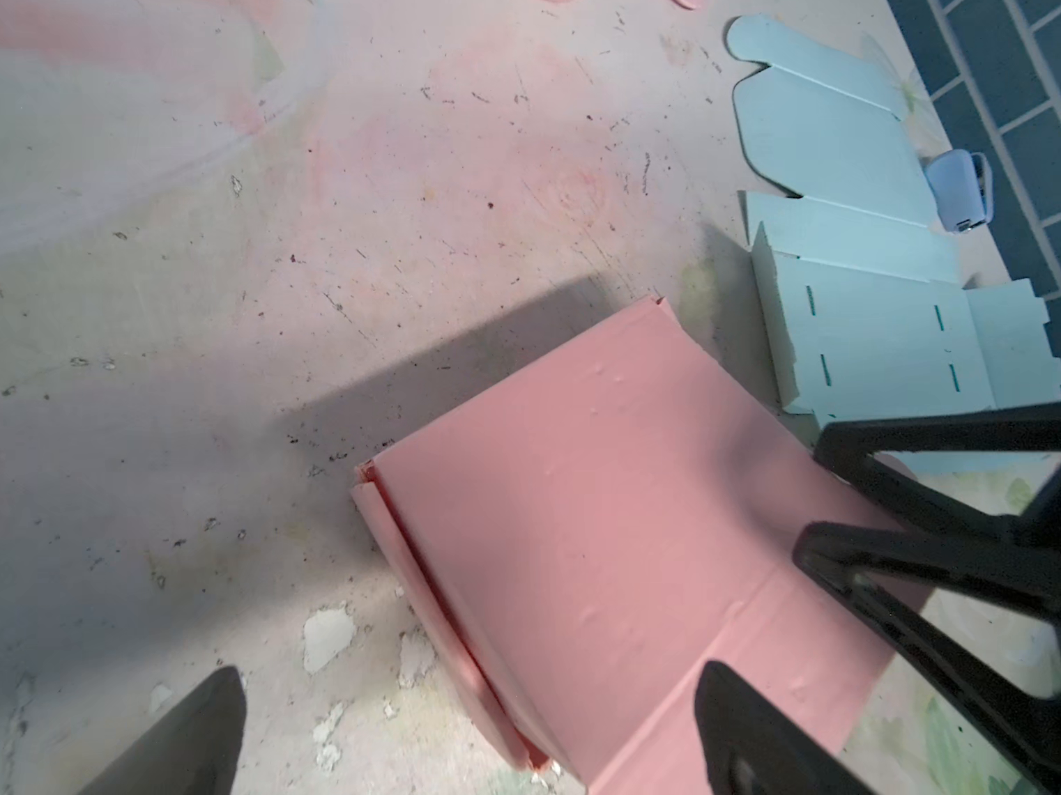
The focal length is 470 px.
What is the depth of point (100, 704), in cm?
15.1
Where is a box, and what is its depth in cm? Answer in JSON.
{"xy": [576, 539], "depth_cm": 15.2}
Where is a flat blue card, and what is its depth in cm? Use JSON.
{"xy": [843, 176], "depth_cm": 35.5}
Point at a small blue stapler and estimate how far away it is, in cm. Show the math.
Position in the image: (963, 190)
Endpoints: (951, 150), (977, 225)
Span in pixels = sqrt((977 - 951)^2 + (225 - 150)^2) = 79 px
Physical span: about 6.2 cm
Distance = focal length * physical span / span in pixels = 470 * 6.2 / 79 = 36.9 cm
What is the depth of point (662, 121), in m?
0.302
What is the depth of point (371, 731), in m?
0.176
